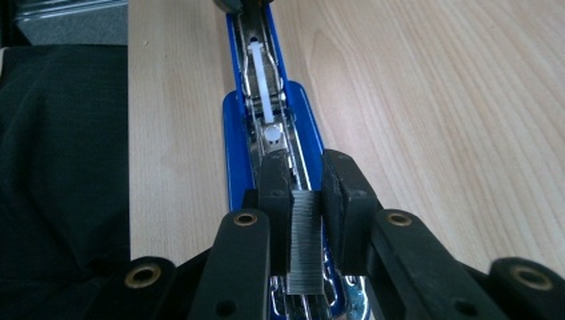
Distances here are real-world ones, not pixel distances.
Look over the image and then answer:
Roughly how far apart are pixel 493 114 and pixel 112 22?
3.965 ft

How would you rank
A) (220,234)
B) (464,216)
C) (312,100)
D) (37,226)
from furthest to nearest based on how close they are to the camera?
(37,226)
(312,100)
(464,216)
(220,234)

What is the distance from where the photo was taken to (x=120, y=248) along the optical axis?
24.0cm

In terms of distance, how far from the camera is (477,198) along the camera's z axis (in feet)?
0.491

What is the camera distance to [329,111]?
17.2cm

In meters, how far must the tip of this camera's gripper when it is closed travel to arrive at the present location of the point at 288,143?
0.026

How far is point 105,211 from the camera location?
0.224 m

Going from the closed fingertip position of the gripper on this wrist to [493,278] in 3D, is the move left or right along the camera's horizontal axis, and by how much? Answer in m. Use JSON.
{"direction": "right", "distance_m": 0.033}

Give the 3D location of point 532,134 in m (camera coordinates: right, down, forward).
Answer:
(0.141, -0.014, 0.161)

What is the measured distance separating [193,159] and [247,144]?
0.036 meters

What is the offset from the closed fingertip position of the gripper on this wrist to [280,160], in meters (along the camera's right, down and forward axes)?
(-0.009, -0.006, -0.020)

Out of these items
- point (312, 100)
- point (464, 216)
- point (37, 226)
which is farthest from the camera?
point (37, 226)

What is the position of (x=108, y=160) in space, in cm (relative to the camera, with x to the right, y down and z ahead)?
(-13.6, 0.1, 22.6)

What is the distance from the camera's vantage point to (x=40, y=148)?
0.719 feet

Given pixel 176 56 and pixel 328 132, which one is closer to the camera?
pixel 328 132

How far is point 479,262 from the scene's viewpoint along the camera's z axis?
0.139 metres

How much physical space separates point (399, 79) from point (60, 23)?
4.207ft

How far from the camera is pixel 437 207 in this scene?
0.488 feet

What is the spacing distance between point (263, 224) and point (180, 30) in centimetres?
18.1

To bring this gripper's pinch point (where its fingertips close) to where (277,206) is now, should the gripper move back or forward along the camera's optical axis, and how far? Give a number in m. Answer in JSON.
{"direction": "back", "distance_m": 0.036}

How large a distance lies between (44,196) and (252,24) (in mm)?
204

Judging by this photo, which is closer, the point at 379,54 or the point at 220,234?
the point at 220,234

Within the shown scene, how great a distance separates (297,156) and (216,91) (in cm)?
7.7

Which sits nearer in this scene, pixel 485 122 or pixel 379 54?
pixel 485 122

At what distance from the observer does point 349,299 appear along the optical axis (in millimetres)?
114

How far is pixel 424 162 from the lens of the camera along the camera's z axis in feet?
0.518

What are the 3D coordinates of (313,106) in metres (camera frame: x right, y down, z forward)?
(0.019, -0.032, 0.173)
